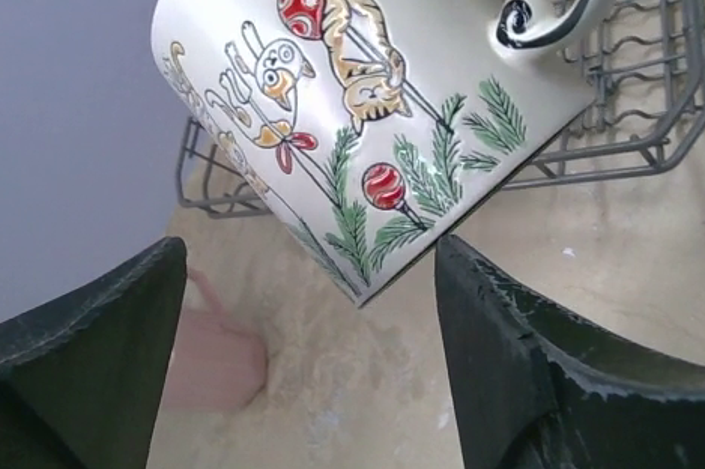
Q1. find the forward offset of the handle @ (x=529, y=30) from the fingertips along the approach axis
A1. 4.3 centimetres.

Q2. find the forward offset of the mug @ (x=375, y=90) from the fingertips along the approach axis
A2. 3.1 centimetres.

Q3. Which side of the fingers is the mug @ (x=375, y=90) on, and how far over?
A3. That's 1.7 centimetres to the right.

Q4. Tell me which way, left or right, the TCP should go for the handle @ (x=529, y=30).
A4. That's right.

